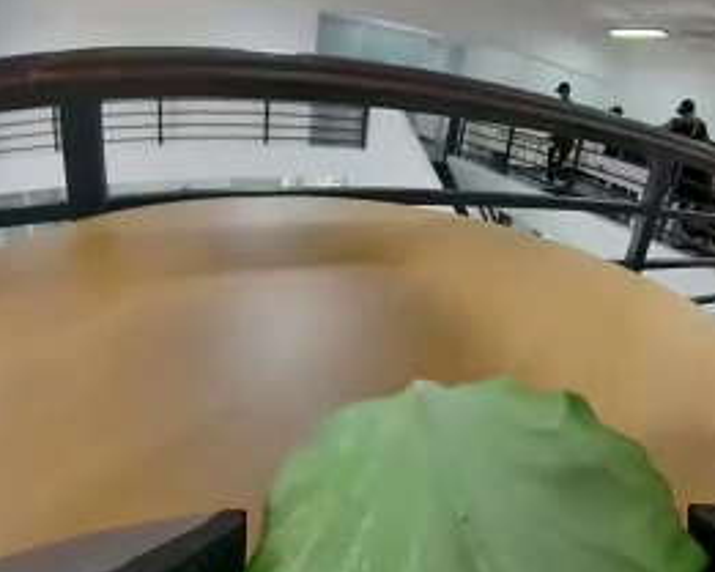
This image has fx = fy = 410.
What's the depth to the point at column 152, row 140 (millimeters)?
around 5002 mm
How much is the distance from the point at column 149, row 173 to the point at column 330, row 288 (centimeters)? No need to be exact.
around 546 cm
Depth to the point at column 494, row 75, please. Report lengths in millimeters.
around 5762 mm
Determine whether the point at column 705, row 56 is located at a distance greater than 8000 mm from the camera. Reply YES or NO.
NO
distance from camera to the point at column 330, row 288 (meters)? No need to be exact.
around 0.41 m
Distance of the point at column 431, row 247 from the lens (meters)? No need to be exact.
around 0.54 m
